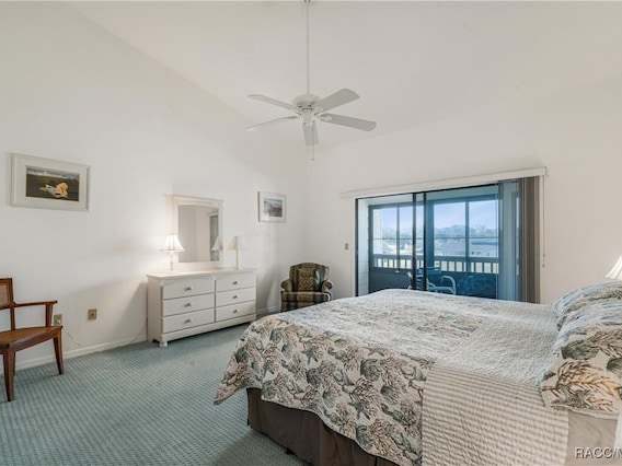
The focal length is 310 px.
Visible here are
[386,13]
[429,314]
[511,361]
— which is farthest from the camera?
[386,13]

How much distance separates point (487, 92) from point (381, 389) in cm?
359

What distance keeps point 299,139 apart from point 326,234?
5.70 feet

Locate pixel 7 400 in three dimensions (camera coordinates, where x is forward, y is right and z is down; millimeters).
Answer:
(2263, -2297, 1269)

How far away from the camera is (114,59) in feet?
11.4

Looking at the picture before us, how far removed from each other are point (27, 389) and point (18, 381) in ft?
0.86

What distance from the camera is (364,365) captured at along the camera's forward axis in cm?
143

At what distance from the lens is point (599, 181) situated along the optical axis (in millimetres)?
3194

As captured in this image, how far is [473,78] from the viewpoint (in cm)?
331

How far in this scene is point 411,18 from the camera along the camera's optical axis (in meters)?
2.68

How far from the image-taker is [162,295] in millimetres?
3464

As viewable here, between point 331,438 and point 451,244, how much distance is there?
346 cm

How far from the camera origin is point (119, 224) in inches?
139

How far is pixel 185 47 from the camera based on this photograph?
3538 mm

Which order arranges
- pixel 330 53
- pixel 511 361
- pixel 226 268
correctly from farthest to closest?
pixel 226 268
pixel 330 53
pixel 511 361

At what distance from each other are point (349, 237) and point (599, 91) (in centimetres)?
341

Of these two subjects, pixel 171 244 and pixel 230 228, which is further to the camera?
pixel 230 228

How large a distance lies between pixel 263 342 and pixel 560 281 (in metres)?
3.41

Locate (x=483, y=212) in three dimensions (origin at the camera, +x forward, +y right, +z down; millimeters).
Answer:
(4022, 2240, -265)

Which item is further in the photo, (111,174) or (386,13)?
(111,174)

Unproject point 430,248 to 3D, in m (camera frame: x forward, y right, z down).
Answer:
(4.46, 1.73, 0.23)

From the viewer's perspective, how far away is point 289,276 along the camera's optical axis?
5092 mm

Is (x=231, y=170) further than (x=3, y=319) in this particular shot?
Yes
